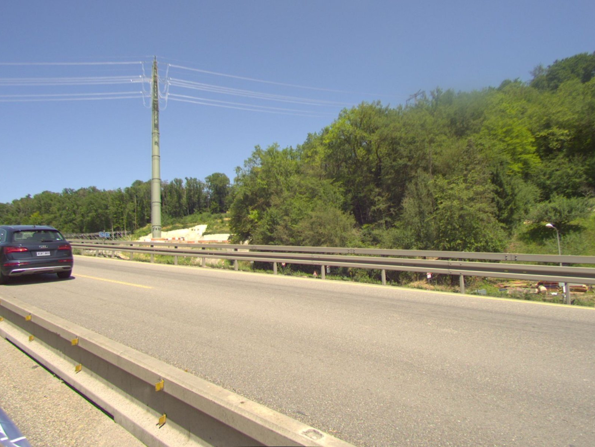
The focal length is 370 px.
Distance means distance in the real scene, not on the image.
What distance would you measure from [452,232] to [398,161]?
1438 centimetres

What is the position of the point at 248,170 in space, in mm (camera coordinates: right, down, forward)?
(-10452, -10826, 77705)

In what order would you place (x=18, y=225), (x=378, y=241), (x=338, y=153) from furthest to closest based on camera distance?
(x=338, y=153) > (x=378, y=241) > (x=18, y=225)

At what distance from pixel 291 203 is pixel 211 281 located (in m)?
49.6

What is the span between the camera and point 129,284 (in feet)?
32.6

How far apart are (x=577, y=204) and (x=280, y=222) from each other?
38.1 metres

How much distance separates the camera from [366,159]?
70516 mm

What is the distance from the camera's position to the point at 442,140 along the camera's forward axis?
5348 cm

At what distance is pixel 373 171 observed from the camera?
6334 cm

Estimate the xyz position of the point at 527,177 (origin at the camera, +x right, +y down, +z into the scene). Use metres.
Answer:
(36.73, -7.22, 60.93)

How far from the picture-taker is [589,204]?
43819 mm

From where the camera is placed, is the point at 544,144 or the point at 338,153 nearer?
the point at 544,144

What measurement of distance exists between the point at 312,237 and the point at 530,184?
1287 inches

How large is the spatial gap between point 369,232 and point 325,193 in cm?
1014

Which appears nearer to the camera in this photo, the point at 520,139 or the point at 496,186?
the point at 496,186

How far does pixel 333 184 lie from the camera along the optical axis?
218ft

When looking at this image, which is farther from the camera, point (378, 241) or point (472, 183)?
point (378, 241)

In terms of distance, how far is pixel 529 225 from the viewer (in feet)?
161

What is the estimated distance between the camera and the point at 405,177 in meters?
53.4

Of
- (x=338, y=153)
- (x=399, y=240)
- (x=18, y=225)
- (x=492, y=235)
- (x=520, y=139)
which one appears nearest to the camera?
(x=18, y=225)

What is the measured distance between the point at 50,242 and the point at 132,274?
3.31 metres

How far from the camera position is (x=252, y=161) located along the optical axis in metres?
76.2

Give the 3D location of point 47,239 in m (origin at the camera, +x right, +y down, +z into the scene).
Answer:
(-6.55, 0.41, 9.44)
